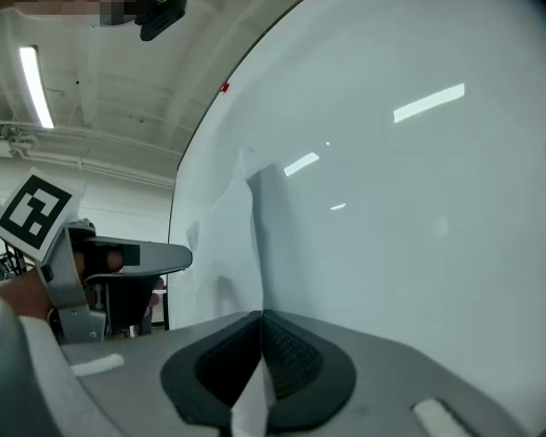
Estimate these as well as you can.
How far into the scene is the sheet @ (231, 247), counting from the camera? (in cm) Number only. 14.9
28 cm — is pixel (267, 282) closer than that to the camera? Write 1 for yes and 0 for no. 1
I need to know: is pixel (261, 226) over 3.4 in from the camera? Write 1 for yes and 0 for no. 1
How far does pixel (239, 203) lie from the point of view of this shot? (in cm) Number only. 14.9
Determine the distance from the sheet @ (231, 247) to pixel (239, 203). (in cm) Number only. 4.4
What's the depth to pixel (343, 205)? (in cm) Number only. 8.6
